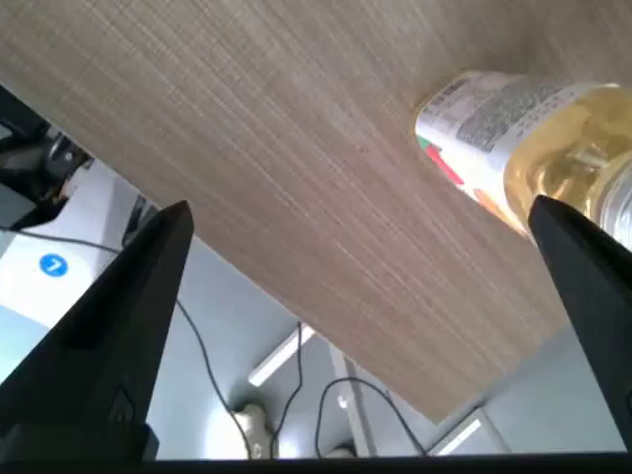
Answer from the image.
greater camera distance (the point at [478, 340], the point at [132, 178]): The point at [478, 340].
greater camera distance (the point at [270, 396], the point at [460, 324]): The point at [270, 396].
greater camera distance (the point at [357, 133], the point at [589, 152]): The point at [357, 133].
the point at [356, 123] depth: 26.9 cm.
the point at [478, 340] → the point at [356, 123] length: 21.3 cm.
